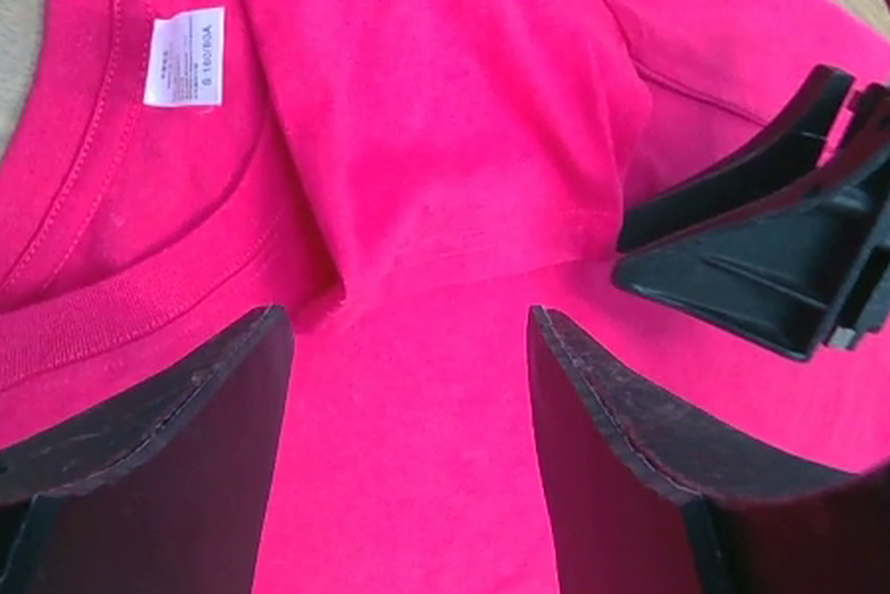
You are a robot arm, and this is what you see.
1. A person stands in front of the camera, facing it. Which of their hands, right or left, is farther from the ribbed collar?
left
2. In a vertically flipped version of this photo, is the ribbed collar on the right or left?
left
